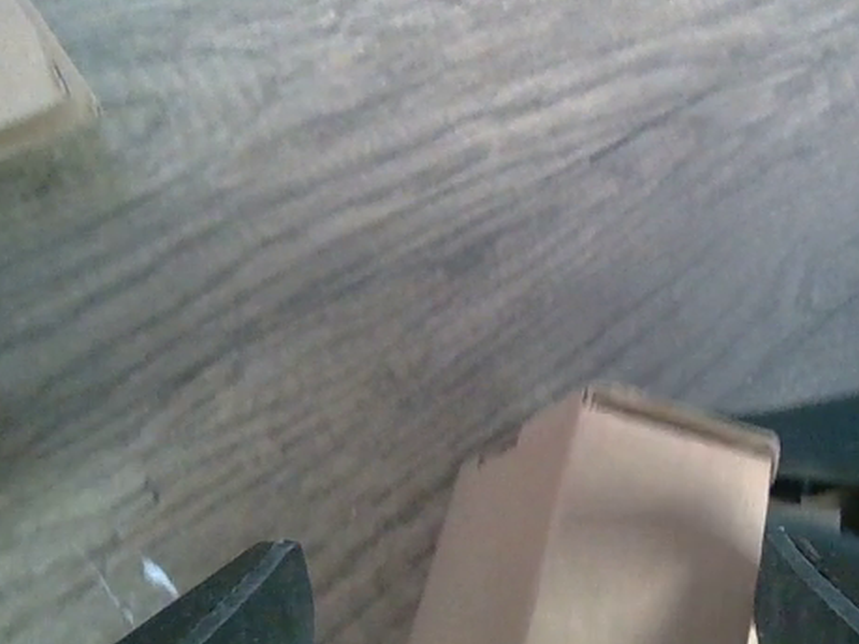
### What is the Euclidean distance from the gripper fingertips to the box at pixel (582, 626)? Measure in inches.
0.4

